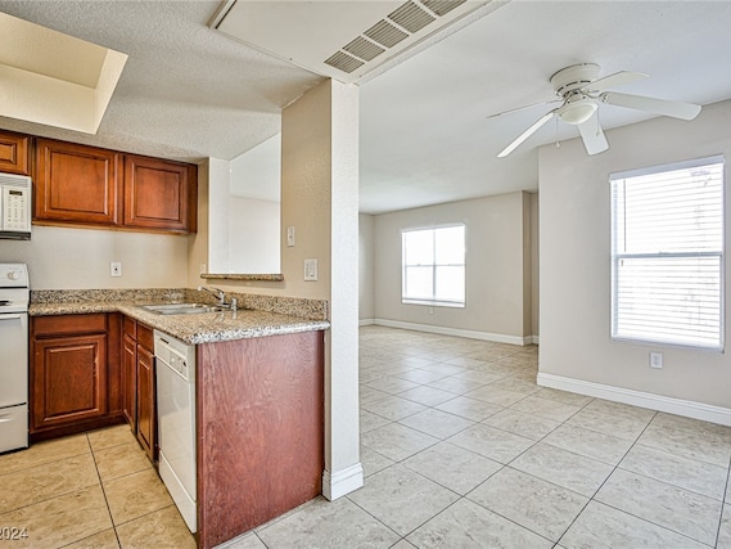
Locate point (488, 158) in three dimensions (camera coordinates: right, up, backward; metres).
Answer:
(1.31, 1.23, -4.08)

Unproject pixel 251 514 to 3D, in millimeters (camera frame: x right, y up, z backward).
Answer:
(-507, -1065, -1703)

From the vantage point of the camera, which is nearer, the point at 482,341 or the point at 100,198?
the point at 100,198

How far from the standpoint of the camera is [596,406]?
10.5 feet

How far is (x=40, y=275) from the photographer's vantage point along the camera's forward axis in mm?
2954

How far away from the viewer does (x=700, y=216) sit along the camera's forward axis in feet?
9.49

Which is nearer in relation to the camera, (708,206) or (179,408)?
(179,408)

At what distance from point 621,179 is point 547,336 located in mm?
1540

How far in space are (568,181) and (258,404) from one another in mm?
3329

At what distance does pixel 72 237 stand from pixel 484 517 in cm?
350

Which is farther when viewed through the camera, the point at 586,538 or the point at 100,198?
the point at 100,198

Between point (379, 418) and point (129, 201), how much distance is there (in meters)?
2.64

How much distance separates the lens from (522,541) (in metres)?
1.61

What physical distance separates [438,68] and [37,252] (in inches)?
126

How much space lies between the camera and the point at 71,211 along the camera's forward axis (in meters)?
2.85

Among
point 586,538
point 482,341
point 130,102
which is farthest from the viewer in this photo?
point 482,341

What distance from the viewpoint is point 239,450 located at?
167 cm

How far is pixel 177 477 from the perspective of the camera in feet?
5.84

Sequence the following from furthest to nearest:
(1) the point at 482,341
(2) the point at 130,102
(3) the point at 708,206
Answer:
(1) the point at 482,341 > (3) the point at 708,206 > (2) the point at 130,102

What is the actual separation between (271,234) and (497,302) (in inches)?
159

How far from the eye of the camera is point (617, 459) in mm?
2300

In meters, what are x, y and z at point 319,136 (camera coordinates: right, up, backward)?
(-0.24, 0.72, -2.02)

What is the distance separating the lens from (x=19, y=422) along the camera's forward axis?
2.40m
